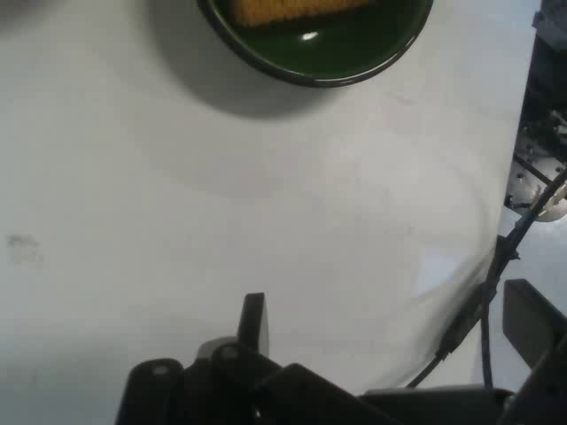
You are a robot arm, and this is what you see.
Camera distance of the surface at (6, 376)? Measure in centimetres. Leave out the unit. 33.7
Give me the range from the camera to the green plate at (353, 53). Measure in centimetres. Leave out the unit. 36.9
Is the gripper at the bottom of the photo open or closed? Open
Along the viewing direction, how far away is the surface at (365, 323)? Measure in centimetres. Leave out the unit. 40.1
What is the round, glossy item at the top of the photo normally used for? It is normally used for holding or serving food.
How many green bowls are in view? One
